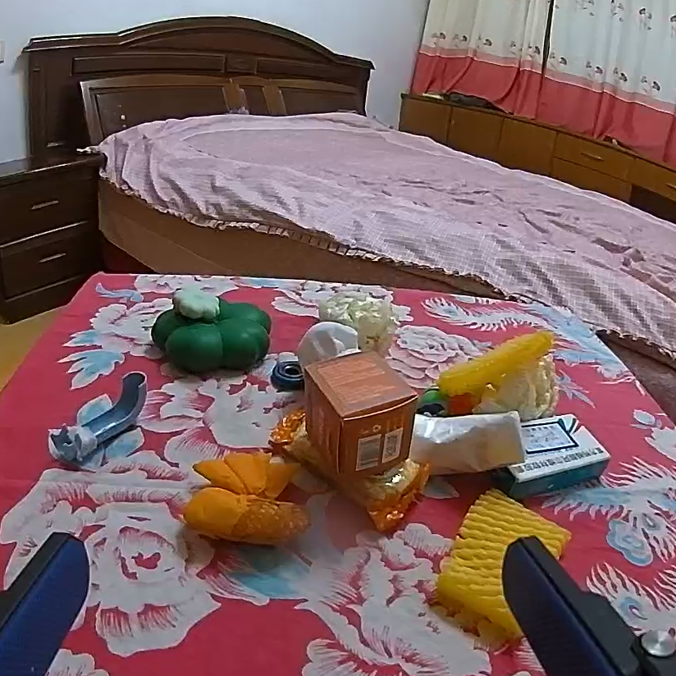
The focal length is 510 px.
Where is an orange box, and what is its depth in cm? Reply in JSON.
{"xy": [362, 404], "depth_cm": 24.4}
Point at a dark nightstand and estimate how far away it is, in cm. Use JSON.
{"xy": [34, 216], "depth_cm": 142.2}
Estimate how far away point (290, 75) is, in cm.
228.5
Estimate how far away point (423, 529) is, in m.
0.266
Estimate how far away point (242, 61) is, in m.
2.045
